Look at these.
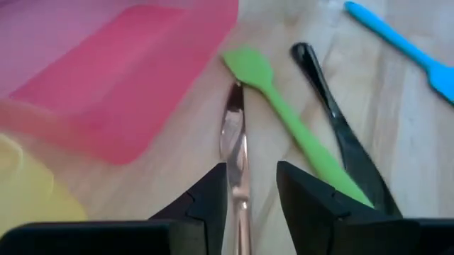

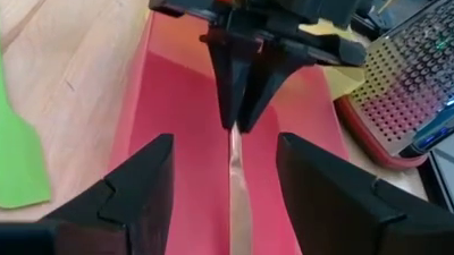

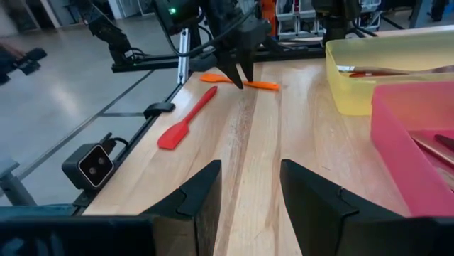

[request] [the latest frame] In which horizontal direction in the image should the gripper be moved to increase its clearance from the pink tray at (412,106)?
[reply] Left.
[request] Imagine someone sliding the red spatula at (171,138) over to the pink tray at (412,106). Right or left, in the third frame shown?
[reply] Right.
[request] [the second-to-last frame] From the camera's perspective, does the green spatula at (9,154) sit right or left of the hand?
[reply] Left.
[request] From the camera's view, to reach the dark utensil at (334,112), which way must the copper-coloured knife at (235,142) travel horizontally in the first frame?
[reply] Right.
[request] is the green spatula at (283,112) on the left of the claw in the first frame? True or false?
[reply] False.
